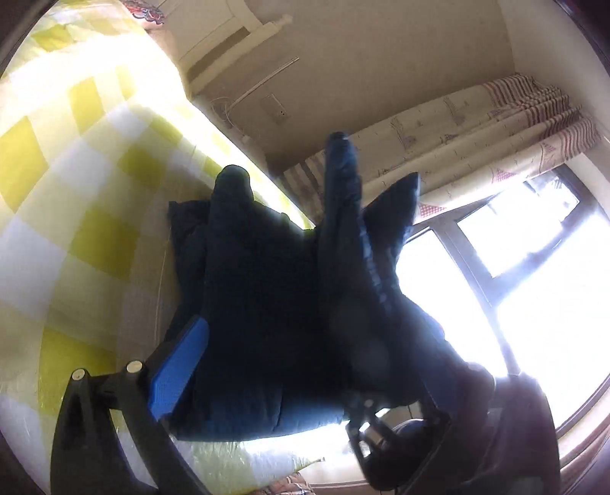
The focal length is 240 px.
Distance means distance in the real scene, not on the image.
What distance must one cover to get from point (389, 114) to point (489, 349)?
1327mm

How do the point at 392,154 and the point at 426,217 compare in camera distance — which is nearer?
the point at 426,217

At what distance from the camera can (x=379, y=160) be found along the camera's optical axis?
39.18 inches

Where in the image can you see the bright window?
(533,267)

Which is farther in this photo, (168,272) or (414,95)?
(414,95)

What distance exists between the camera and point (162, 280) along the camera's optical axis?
165mm

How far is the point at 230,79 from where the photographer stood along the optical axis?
2.822 feet

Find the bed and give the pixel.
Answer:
(76, 190)

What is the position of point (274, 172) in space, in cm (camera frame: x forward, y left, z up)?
(132.7, 17.2, 45.8)

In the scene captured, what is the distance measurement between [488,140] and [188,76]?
1.364 meters

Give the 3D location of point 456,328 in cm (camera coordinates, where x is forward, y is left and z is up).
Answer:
(87.4, -70.5, -36.4)

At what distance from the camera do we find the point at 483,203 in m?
1.020

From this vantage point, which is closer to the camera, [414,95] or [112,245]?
[112,245]

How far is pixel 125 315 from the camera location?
0.119 m

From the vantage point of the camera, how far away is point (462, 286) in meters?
0.938

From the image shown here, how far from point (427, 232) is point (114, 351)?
1350 mm

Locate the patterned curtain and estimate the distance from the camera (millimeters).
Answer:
(476, 125), 777 millimeters

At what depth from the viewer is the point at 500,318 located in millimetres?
741

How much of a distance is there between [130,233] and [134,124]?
16.3 cm

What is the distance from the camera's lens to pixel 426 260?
1.119 meters
